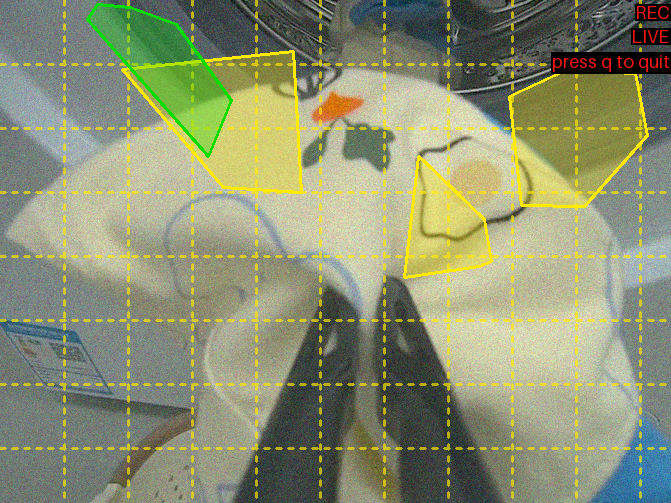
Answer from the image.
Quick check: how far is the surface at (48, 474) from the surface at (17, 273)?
20.8 cm.
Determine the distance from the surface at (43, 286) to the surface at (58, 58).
17.0 cm.
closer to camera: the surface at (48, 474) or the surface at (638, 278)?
The surface at (638, 278).
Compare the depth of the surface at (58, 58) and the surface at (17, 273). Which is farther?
The surface at (17, 273).
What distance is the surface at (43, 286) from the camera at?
34.3 cm.
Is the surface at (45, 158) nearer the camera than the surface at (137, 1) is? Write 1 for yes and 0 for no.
0
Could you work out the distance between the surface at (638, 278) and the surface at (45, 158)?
32.0 cm.
